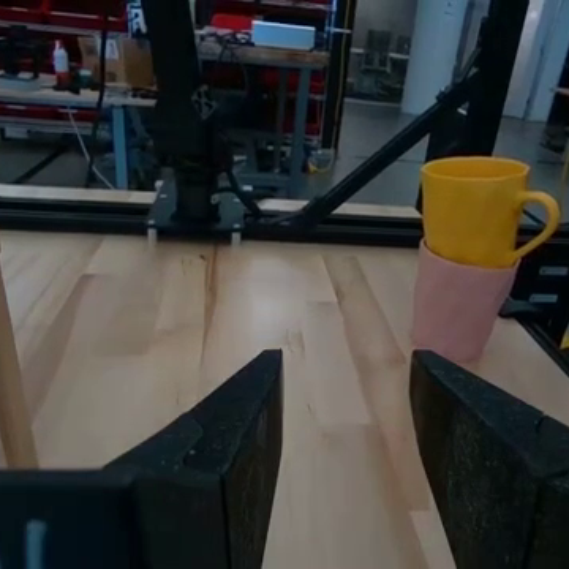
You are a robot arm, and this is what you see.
How far should you strafe to line up with the yellow-orange mug at (x=476, y=209)? Something like 4.9 in right.
How far ahead along the tool axis is the yellow-orange mug at (x=476, y=209) from the TCP? Close to 12.5 in.
Would you say the pink mug at (x=459, y=305) is left or right of the gripper? Should be right.
